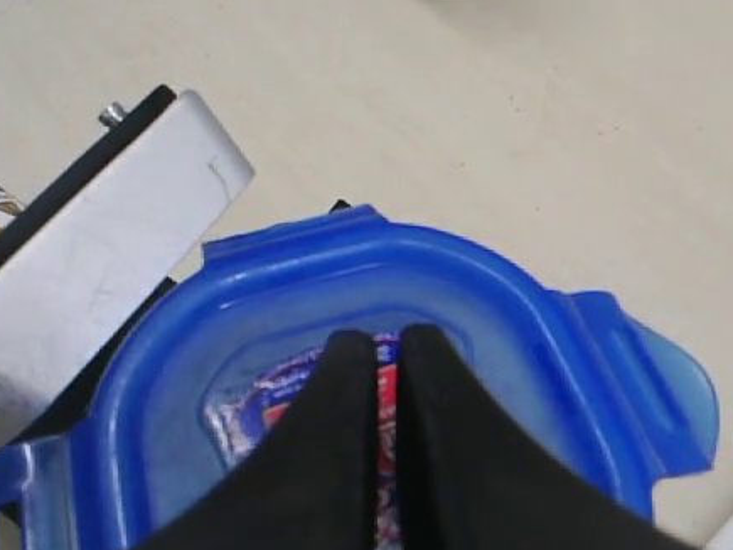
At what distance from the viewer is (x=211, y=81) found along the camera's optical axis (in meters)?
0.421

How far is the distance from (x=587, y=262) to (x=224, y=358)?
25.6 cm

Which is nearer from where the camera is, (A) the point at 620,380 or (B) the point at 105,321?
(A) the point at 620,380

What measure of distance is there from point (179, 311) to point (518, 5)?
14.72 inches

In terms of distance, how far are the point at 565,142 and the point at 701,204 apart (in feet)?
0.223

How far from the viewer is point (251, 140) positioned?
39.9cm

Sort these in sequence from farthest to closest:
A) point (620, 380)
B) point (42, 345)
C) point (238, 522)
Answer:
point (42, 345) > point (620, 380) > point (238, 522)

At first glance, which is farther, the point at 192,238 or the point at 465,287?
the point at 192,238

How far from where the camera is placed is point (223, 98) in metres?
0.414

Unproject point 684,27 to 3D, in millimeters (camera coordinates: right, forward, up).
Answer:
(175, 452, 136)

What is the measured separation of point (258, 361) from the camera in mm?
140

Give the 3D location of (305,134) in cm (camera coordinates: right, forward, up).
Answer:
(-3.0, 40.3, 6.9)

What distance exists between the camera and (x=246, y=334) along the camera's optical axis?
14.2cm

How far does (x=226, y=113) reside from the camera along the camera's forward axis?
409 millimetres

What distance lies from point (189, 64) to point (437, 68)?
0.428 feet

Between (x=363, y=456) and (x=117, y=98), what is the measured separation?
0.367 m

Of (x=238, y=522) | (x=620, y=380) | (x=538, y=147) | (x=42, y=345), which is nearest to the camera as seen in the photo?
(x=238, y=522)

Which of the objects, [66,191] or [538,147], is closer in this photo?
[66,191]

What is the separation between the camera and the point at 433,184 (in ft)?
1.269

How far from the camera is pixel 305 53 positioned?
0.434 meters

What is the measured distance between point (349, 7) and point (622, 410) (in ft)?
1.211

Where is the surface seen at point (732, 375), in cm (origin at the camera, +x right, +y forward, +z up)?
(14.4, 33.7, -3.9)

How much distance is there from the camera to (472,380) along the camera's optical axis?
0.099 m
